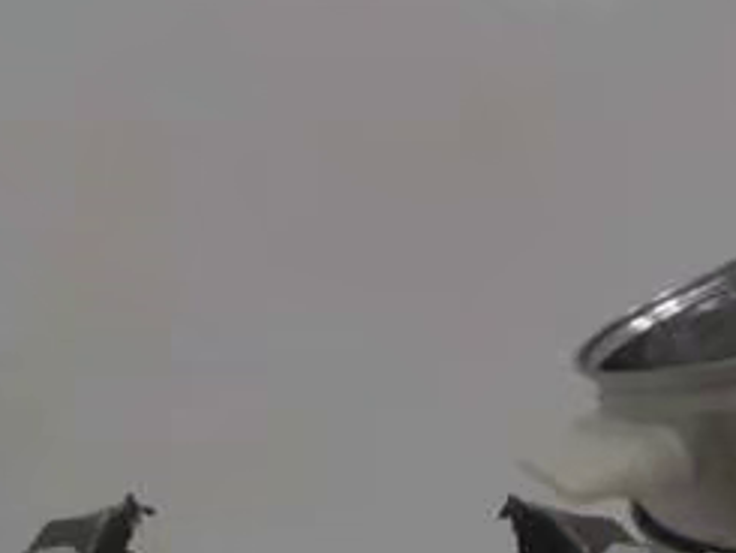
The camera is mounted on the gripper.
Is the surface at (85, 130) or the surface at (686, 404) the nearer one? It looks like the surface at (686, 404) is nearer.
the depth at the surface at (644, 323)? I'd estimate 513 mm.
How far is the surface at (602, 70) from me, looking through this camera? Depth: 641 mm.
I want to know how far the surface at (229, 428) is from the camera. That's 662 mm.
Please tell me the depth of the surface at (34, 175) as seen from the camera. Roughly 638 mm from the viewpoint.
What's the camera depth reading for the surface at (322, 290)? It's roughly 653 mm from the lens.
